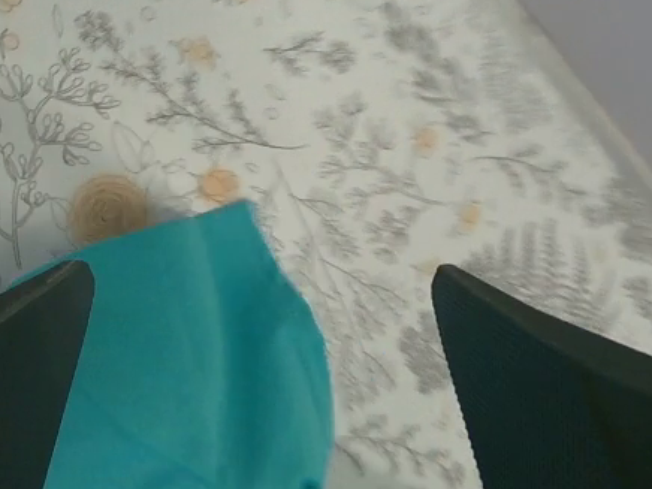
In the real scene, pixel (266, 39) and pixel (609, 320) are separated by 32 centimetres, point to point.
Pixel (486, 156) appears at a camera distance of 38 centimetres.
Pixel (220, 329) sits 29 centimetres from the camera.
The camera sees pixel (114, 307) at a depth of 26 centimetres.
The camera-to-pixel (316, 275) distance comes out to 33 centimetres.
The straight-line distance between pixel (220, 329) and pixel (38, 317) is 18 centimetres.
